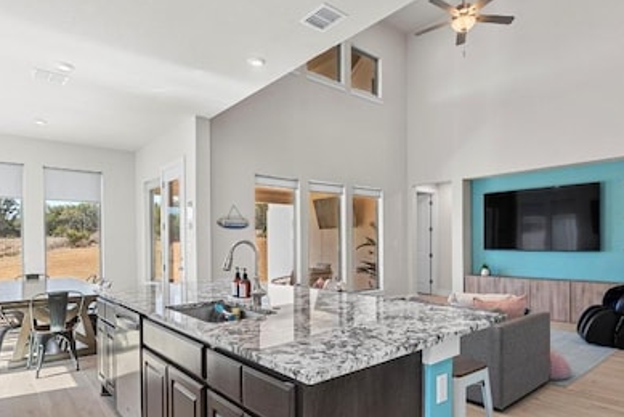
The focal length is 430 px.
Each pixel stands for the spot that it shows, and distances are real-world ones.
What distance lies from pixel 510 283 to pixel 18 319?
6851 millimetres

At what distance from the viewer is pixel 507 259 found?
7.35m

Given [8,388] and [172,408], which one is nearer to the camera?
[172,408]

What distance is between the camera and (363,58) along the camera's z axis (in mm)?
8349

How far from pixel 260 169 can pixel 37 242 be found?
3.62 m

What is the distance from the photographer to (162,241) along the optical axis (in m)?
6.80

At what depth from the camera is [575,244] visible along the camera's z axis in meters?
6.47

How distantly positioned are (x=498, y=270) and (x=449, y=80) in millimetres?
3576

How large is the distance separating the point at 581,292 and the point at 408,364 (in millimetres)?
5722

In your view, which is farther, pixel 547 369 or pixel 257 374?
pixel 547 369

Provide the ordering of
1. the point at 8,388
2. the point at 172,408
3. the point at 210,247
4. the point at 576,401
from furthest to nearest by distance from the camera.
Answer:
the point at 210,247 → the point at 8,388 → the point at 576,401 → the point at 172,408

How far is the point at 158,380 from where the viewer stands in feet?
7.48

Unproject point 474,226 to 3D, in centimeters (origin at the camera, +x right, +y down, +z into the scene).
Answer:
(300, 37, 779)

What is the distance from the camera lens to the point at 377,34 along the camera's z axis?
27.7ft

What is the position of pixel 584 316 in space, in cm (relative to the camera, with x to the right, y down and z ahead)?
(338, 135, 507)

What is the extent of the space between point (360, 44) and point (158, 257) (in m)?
5.21

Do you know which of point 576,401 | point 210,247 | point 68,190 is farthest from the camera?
point 68,190

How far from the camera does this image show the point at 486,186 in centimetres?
777

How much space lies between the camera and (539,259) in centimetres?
697

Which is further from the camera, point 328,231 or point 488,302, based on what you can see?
point 328,231

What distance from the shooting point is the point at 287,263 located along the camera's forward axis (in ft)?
23.3

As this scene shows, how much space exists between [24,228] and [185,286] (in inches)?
179

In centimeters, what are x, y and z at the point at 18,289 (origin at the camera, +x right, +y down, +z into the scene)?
(-336, 96, 506)
